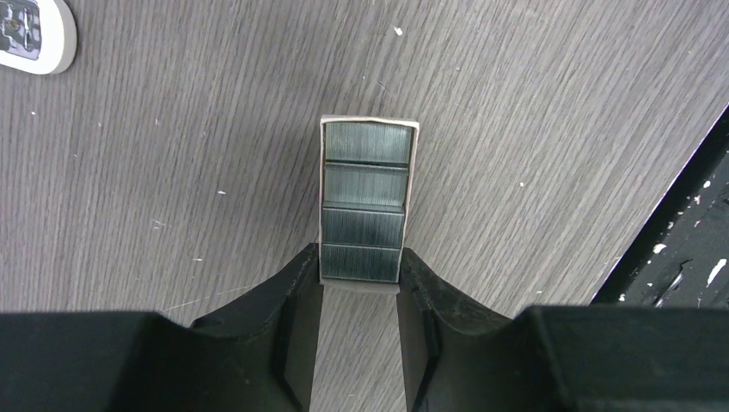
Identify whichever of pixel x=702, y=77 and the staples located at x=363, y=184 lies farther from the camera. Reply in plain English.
Pixel x=702, y=77 is farther.

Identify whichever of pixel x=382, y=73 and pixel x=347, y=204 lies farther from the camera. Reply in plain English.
Pixel x=382, y=73 is farther.

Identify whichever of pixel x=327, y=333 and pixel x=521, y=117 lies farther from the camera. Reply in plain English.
Pixel x=327, y=333 is farther.

